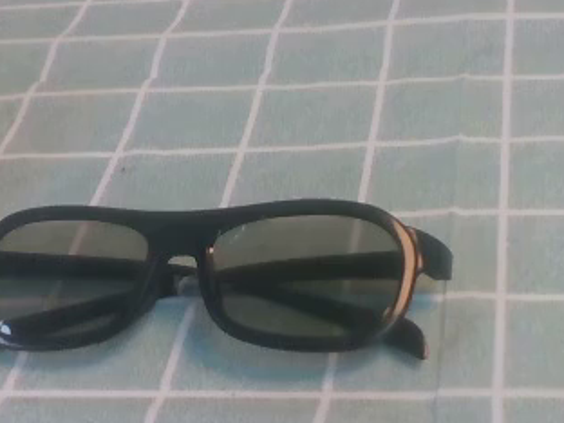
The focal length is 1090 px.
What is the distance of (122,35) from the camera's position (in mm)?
515

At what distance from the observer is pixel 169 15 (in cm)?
52.3

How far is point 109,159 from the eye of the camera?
0.434 m

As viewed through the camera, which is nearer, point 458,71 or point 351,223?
point 351,223

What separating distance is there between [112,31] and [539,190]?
232 mm

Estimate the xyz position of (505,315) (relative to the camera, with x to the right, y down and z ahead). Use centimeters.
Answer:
(6.8, 3.2, 32.9)

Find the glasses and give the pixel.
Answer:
(196, 270)

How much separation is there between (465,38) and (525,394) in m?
0.202

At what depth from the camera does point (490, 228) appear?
36.3cm

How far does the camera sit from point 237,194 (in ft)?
1.321

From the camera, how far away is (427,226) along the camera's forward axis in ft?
1.213

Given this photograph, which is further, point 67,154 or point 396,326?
point 67,154

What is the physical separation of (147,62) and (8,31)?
0.084m

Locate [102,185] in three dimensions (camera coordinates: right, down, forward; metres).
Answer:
(-0.068, -0.010, 0.421)

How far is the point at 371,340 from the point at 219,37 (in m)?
0.220

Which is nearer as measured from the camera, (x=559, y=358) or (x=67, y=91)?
(x=559, y=358)

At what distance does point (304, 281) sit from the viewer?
341 millimetres

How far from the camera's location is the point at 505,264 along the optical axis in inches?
13.67
